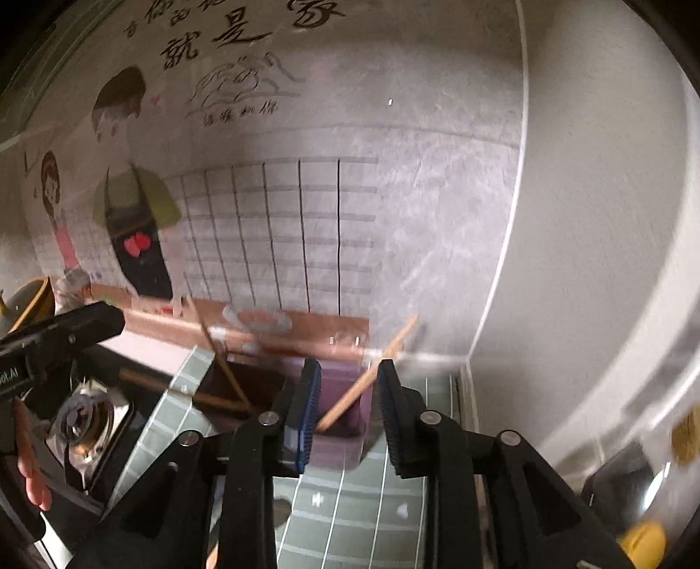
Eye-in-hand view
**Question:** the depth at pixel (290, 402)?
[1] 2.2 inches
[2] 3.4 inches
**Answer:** [2]

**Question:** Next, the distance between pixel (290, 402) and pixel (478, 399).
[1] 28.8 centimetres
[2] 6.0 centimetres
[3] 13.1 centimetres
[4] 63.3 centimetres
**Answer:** [1]

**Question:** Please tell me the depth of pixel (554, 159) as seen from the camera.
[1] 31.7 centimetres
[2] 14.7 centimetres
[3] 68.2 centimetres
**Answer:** [2]

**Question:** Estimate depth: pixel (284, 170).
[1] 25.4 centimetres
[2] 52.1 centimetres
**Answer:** [1]

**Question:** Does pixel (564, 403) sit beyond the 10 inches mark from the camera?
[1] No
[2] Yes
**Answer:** [1]

